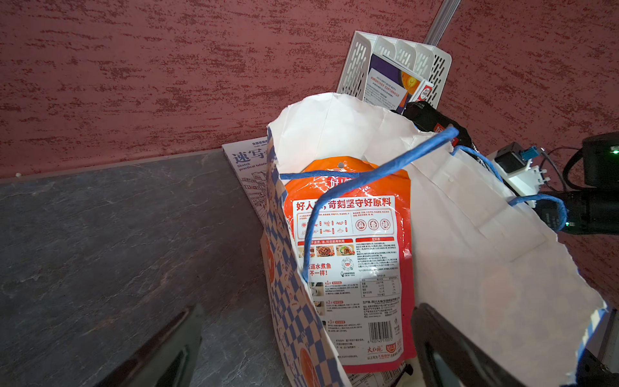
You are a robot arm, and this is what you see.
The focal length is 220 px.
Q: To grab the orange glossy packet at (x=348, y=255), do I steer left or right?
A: Right.
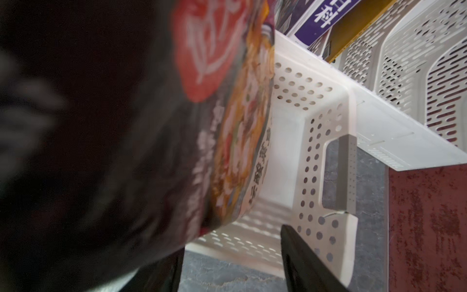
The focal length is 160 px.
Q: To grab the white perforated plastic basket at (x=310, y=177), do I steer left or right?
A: Right.
